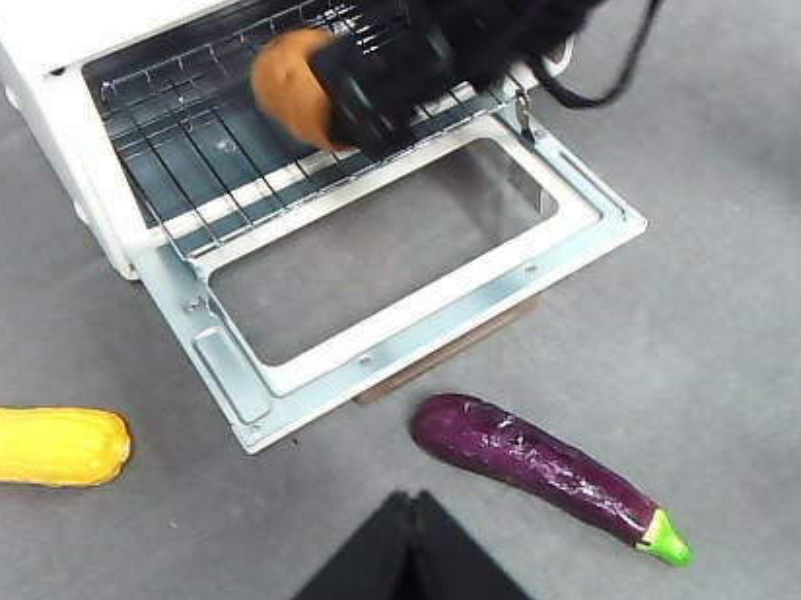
hand-cam up/down offset from the tool axis to the round orange-brown potato located at x=288, y=94 (mm): up by 30
the purple eggplant located at x=465, y=430 fingertip range (mm): 379
Euclidean distance to the yellow-orange ribbed vegetable located at x=59, y=447 from fingertips (mm): 423
measured depth of the round orange-brown potato located at x=288, y=94 (mm): 475
the round orange-brown potato located at x=288, y=94 horizontal side vs hand: left
